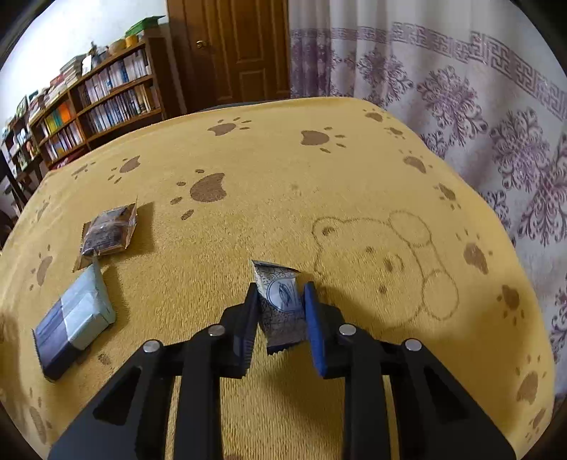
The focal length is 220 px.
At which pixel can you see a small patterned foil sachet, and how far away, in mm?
(282,304), 106 mm

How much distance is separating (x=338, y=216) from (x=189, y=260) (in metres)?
0.12

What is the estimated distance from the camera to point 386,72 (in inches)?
19.37

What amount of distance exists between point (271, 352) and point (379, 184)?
0.17m

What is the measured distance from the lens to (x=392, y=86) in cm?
35.5

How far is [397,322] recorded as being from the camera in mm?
110

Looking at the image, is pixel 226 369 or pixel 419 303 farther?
pixel 419 303

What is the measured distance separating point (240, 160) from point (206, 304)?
0.15 metres

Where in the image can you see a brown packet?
(108,234)

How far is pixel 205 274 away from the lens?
138 mm

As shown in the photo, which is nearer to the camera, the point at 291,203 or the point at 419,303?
the point at 419,303

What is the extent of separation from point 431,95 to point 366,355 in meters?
0.50

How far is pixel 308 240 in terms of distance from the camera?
0.498ft

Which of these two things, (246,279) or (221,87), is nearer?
(246,279)

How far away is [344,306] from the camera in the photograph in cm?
12.0

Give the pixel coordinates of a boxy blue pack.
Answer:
(73, 322)

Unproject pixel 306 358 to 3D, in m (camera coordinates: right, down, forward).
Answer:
(0.013, 0.068, 0.102)

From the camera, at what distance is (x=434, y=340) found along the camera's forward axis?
0.10m

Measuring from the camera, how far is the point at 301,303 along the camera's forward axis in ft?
0.36

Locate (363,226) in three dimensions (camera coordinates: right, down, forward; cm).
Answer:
(6.2, -0.5, 15.7)
